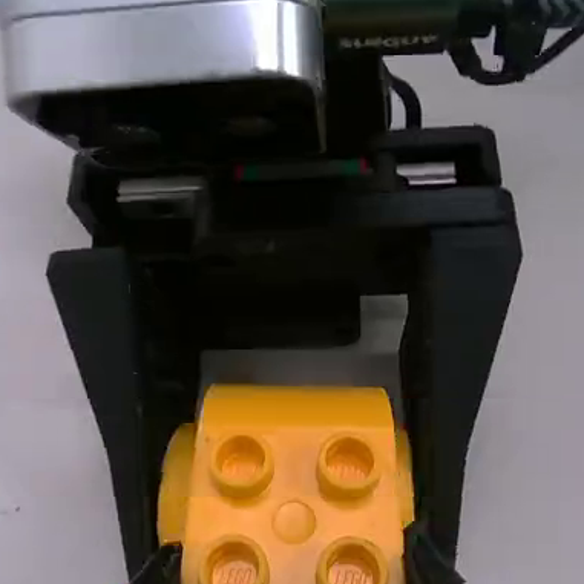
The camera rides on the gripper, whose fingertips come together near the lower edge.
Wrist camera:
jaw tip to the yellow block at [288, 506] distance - 12 millimeters.
